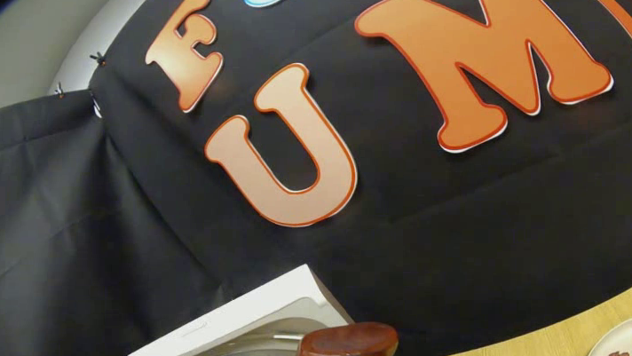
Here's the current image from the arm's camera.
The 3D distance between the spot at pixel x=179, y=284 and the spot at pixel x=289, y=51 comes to 79.6 centimeters.
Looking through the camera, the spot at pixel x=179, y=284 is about 76.6 centimeters away.
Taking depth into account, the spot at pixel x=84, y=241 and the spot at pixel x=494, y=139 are 101.0 centimeters apart.
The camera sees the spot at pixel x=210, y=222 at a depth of 69.3 centimeters.
